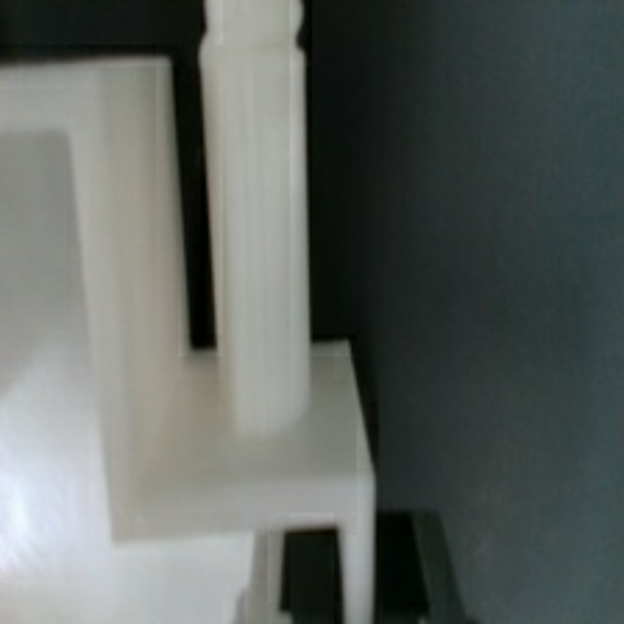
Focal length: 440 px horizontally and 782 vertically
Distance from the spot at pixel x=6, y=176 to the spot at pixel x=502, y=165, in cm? Approximately 8.8cm.
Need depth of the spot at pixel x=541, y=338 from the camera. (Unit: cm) It's about 9.0cm away.
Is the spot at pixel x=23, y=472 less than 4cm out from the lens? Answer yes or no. no
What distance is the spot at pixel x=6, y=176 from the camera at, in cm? It's roughly 7.5cm from the lens.
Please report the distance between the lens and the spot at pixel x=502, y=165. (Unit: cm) Somewhere near 8.3cm.
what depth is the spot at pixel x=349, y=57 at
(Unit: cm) The depth is 7.9cm.
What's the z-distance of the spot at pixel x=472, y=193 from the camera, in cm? Maybe 8.4cm.
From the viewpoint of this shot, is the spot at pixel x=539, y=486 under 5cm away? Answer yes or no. no
